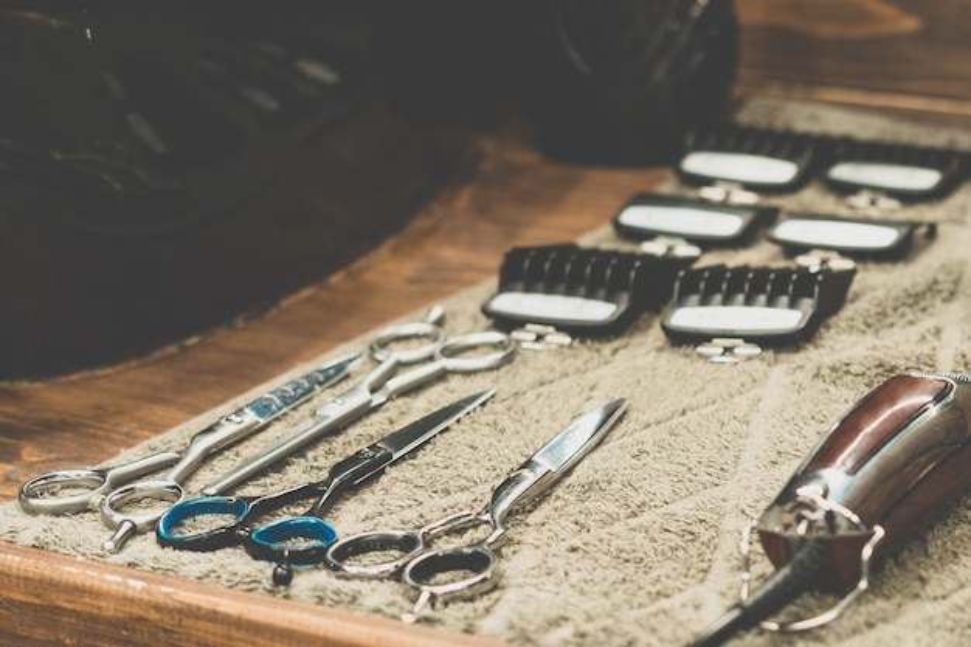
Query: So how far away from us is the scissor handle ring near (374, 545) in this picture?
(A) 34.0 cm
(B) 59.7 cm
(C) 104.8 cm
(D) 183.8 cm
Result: B
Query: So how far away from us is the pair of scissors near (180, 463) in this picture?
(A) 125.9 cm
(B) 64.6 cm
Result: B
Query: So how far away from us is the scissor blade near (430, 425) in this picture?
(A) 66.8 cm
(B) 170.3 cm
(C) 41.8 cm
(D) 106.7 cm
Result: A
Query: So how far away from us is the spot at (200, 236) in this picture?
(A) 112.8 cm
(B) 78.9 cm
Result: B
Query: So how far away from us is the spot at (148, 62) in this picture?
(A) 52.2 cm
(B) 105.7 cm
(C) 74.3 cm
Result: C
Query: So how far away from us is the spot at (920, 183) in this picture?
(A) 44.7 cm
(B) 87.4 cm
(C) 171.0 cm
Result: B
